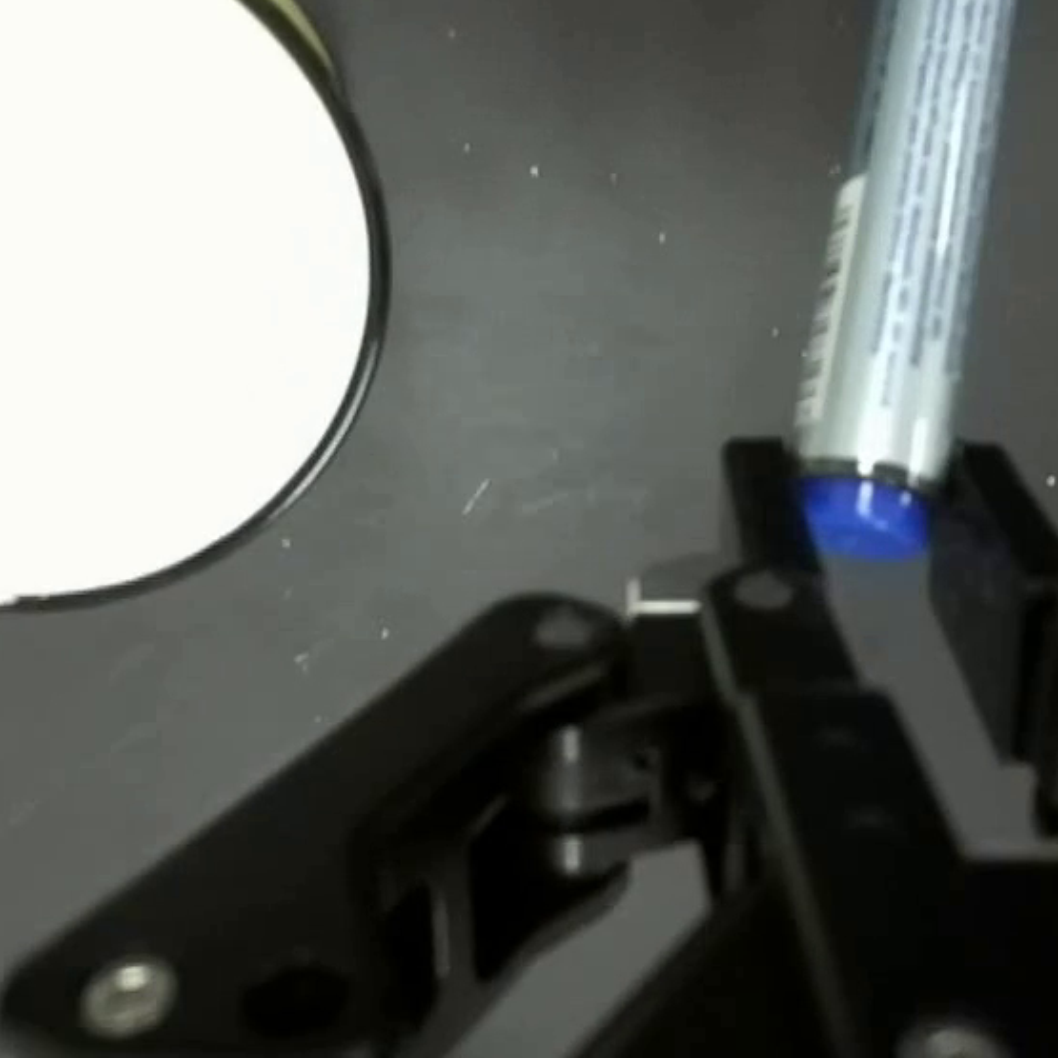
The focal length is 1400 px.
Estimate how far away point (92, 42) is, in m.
0.165
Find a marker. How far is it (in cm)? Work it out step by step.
Pixel: (881, 368)
Edges: (860, 107), (998, 128)
Size in pixels = √((998 − 860)² + (128 − 107)²) = 140 px
Real size ≈ 1.7 cm
Distance from the camera = focal length × real size / size in pixels = 1400 × 1.7 / 140 = 17.0 cm
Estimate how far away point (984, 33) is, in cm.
17.2
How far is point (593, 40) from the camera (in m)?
0.262
